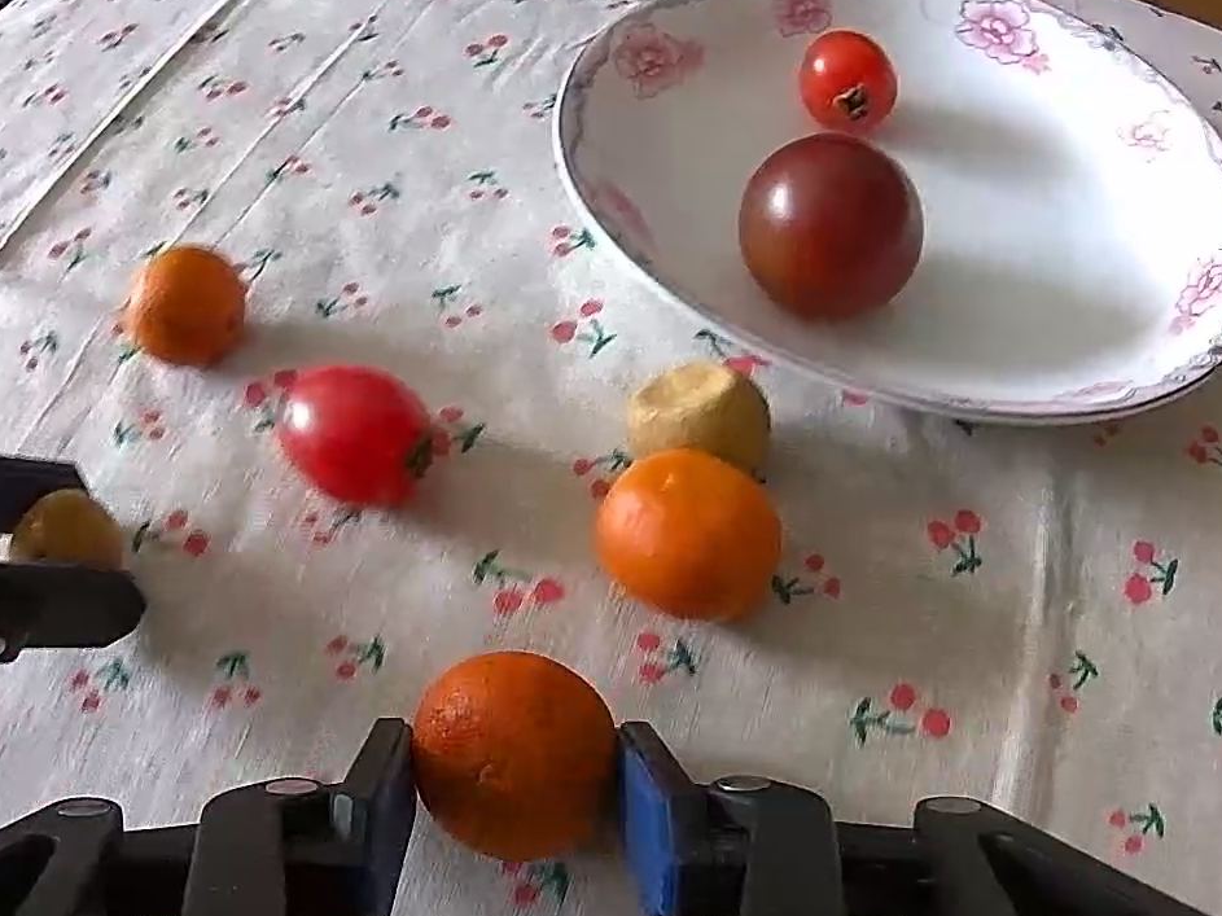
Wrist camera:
Using clock directions with 12 straight ahead, is the dark tomato at pixel (826, 220) nearer 9 o'clock or 3 o'clock for someone behind the camera facing the same way?
Answer:
3 o'clock
If the robot grabbed at the view's centre and missed the white flowered plate at pixel (1093, 262), which way should the next attempt move, right or left?
Answer:
right
